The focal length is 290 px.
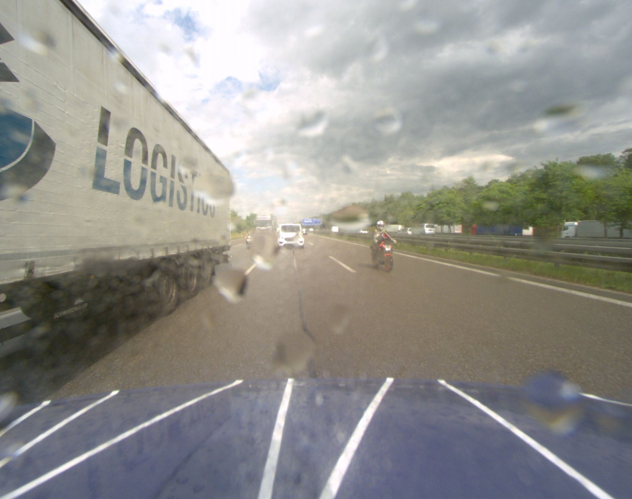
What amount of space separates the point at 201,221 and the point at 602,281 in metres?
9.97

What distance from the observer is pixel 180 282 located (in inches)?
231

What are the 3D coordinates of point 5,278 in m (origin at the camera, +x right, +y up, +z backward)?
(-2.41, -0.23, -2.08)

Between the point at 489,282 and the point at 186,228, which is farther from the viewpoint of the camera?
the point at 489,282

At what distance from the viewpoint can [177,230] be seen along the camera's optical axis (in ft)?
18.1

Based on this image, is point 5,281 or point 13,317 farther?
point 13,317

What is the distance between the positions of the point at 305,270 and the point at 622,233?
63.9m

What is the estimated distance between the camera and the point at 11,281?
211 cm

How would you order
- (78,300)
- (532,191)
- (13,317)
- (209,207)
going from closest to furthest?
(13,317) < (78,300) < (209,207) < (532,191)

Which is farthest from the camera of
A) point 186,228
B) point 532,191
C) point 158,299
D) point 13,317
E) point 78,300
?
point 532,191

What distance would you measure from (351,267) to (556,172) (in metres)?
47.0

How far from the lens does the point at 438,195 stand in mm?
68963

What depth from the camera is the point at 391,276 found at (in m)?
9.85

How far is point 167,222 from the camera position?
504 cm

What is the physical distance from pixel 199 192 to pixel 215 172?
191cm

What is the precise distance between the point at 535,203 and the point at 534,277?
4509cm

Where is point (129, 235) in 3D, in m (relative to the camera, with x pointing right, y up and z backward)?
(-2.58, 0.19, -3.82)

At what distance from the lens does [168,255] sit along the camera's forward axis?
515 centimetres

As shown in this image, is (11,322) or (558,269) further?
(558,269)

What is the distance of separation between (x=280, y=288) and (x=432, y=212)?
230 ft

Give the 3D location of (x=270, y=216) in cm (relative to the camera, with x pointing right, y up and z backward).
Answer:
(-704, 489, -4248)

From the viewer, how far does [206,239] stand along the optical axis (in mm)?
7439

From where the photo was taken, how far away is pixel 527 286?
8.13m
